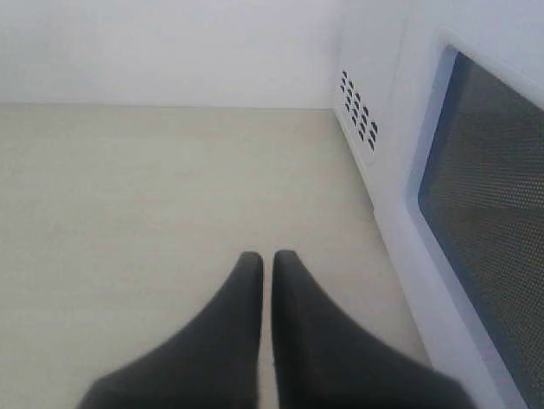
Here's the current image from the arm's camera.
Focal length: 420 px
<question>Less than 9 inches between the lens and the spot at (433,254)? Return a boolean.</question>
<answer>False</answer>
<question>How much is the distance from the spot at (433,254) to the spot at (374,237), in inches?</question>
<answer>~3.9 inches.</answer>
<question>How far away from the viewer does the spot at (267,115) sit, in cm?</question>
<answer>~62.8 centimetres.</answer>
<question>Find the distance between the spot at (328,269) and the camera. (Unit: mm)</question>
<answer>~374 millimetres.</answer>
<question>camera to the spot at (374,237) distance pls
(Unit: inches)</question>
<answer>~16.1 inches.</answer>
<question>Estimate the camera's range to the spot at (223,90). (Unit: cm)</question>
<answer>~62.0 centimetres.</answer>
